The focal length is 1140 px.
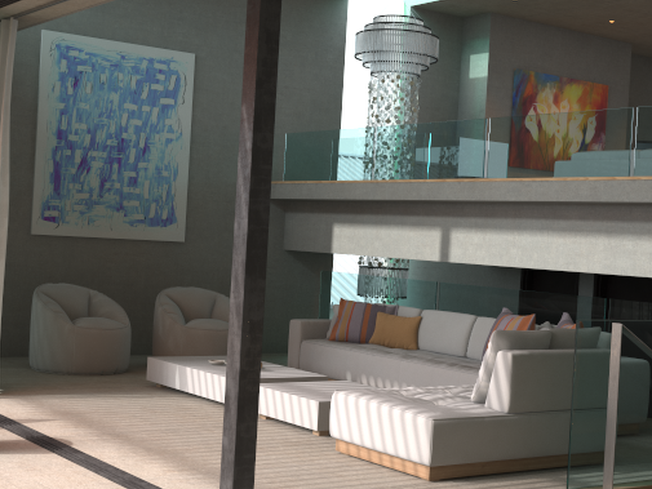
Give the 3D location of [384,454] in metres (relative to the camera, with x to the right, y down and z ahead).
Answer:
(0.35, 1.27, 6.86)

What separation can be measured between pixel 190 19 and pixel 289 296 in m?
3.33

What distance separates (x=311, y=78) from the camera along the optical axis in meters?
13.3

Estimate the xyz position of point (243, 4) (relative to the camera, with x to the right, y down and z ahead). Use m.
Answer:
(-0.92, -2.69, 12.78)

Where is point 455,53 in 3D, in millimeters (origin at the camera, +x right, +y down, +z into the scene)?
(1655, -2448, 14602)

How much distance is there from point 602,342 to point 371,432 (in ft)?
4.85

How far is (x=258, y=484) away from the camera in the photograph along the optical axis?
623cm

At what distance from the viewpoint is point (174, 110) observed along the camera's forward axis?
12309mm

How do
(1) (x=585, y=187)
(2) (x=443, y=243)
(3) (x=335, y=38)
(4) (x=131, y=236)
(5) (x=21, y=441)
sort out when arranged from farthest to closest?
1. (3) (x=335, y=38)
2. (4) (x=131, y=236)
3. (2) (x=443, y=243)
4. (1) (x=585, y=187)
5. (5) (x=21, y=441)

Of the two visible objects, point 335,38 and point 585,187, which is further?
point 335,38

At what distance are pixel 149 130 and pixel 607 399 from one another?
6827 mm

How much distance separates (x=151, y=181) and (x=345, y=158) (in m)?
2.08

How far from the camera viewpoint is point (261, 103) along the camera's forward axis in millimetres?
5470

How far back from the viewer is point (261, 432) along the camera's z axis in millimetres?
7850

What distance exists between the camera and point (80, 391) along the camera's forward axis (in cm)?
932

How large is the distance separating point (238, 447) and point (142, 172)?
7.04 meters

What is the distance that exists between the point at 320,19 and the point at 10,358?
207 inches

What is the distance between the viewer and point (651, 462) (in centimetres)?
695

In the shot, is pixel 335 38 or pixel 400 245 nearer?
pixel 400 245

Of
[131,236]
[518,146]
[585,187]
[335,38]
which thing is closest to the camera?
[585,187]

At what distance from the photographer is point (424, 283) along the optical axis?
39.1 feet

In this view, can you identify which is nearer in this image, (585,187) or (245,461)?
(245,461)

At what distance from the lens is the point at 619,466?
678 centimetres
